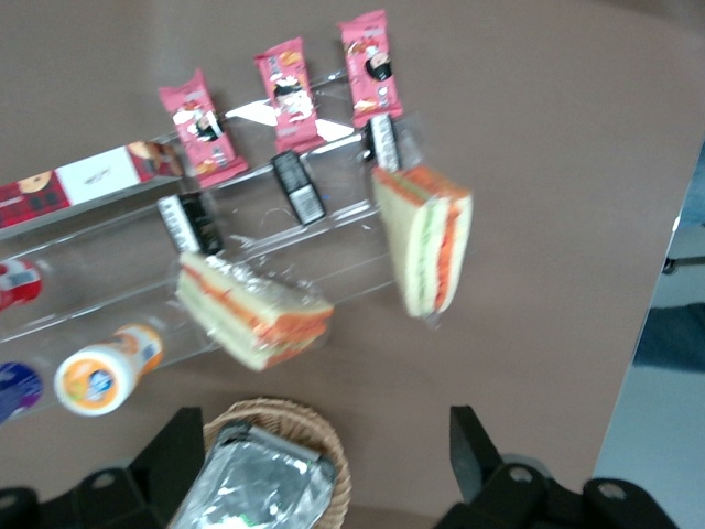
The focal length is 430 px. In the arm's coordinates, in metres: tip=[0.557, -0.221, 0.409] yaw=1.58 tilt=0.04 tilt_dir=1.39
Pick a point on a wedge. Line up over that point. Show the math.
Wedge: pixel (424, 251)
Where the gripper would land: (339, 263)
Error right in the picture ~ 0.072 m
Error up in the picture ~ 0.036 m
Picture right, in the arm's axes = (cos(yaw), sin(yaw)) = (cos(1.58), sin(1.58)) = (-0.009, 1.000)
Picture up, in the arm's axes = (-sin(yaw), cos(yaw)) = (-1.000, -0.009)
Move = error right * picture right + error up * picture up = 0.072 * (-0.009, 1.000) + 0.036 * (-1.000, -0.009) = (-0.037, 0.072) m
Target = tip + move = (0.557, -0.221) + (-0.037, 0.072) = (0.520, -0.149) m
Length of the move = sqrt((-0.037)**2 + 0.072**2) = 0.081 m
Lined up to begin with (within 0.02 m)? 0.081 >= 0.02, so no
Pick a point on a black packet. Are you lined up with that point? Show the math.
Black packet: pixel (381, 144)
Where the gripper would land: (339, 263)
Error right in the picture ~ 0.046 m
Error up in the picture ~ 0.133 m
Picture right, in the arm's axes = (cos(yaw), sin(yaw)) = (cos(1.58), sin(1.58)) = (-0.009, 1.000)
Picture up, in the arm's axes = (-sin(yaw), cos(yaw)) = (-1.000, -0.009)
Move = error right * picture right + error up * picture up = 0.046 * (-0.009, 1.000) + 0.133 * (-1.000, -0.009) = (-0.133, 0.045) m
Target = tip + move = (0.557, -0.221) + (-0.133, 0.045) = (0.424, -0.176) m
Length of the move = sqrt((-0.133)**2 + 0.045**2) = 0.140 m
Lined up (within 0.02 m)? 0.140 >= 0.02, so no
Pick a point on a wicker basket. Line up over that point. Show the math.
Wicker basket: pixel (326, 432)
Where the gripper would land: (339, 263)
Error right in the picture ~ -0.023 m
Error up in the picture ~ -0.222 m
Picture right, in the arm's axes = (cos(yaw), sin(yaw)) = (cos(1.58), sin(1.58)) = (-0.009, 1.000)
Picture up, in the arm's axes = (-sin(yaw), cos(yaw)) = (-1.000, -0.009)
Move = error right * picture right + error up * picture up = -0.023 * (-0.009, 1.000) + (-0.222) * (-1.000, -0.009) = (0.222, -0.021) m
Target = tip + move = (0.557, -0.221) + (0.222, -0.021) = (0.779, -0.242) m
Length of the move = sqrt(0.222**2 + (-0.021)**2) = 0.223 m
Lined up to begin with (within 0.02 m)? 0.223 >= 0.02, so no
